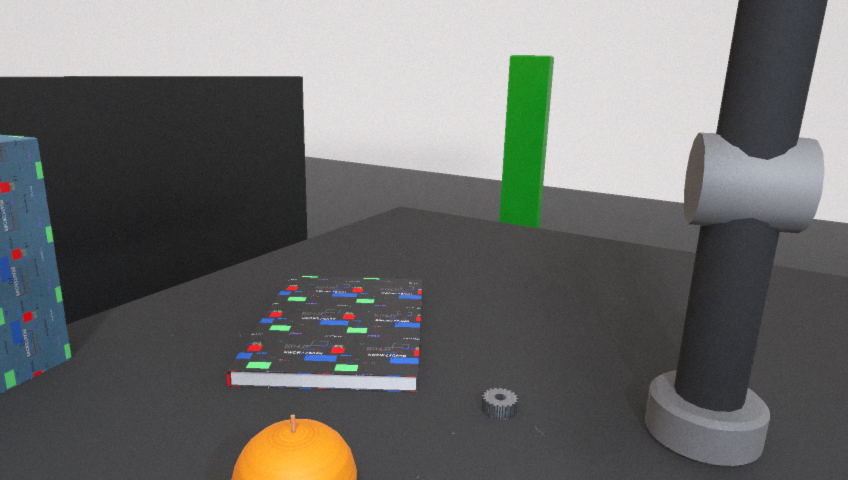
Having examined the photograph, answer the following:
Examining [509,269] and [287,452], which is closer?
[287,452]

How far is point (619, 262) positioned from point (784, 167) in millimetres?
490

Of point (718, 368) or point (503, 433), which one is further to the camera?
point (503, 433)

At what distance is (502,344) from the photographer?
0.579 metres

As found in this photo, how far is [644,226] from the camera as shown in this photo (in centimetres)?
363.5

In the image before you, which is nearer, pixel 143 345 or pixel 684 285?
pixel 143 345

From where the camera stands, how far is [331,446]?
324 millimetres

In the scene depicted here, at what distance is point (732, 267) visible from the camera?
383 mm

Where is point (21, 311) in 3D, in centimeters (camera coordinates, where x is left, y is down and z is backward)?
(32.4, 5.8, -47.7)

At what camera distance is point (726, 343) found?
396 millimetres

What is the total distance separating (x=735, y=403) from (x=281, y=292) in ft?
1.469

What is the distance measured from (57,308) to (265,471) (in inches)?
12.33

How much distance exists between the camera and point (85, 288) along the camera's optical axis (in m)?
0.860

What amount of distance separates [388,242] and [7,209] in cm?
51.8

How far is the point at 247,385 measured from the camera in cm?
49.1

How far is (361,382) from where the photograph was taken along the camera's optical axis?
0.489 m

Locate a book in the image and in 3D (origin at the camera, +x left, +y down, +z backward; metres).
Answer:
(336, 337), at (0.081, 0.090, -0.549)

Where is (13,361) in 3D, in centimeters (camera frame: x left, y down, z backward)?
(32.9, 9.8, -47.6)
